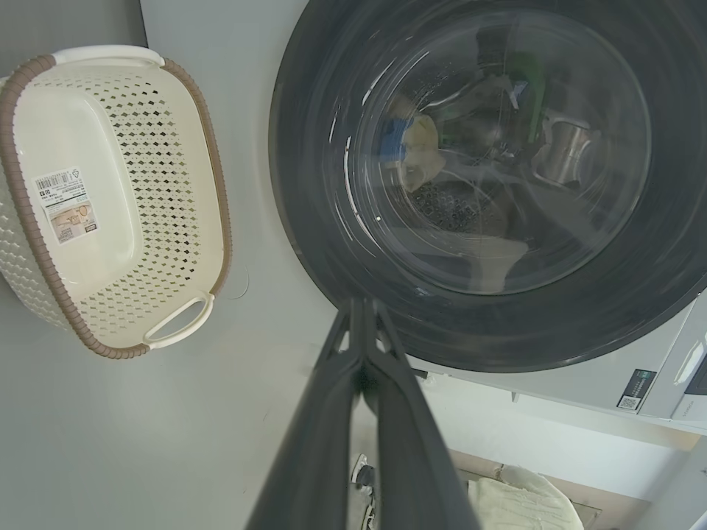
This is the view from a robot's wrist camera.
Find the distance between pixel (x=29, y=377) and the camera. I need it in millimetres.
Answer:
I'd say 424 mm.
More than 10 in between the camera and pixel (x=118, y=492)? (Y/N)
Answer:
Y
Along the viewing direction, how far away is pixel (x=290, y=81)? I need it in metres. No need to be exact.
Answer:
The camera is 0.36 m from pixel (x=290, y=81).
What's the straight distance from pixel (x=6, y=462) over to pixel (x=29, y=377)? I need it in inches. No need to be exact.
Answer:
The distance is about 4 in.
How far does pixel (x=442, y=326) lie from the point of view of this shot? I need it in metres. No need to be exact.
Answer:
Pixel (x=442, y=326) sits about 0.45 m away.
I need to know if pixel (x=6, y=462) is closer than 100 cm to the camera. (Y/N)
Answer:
Y
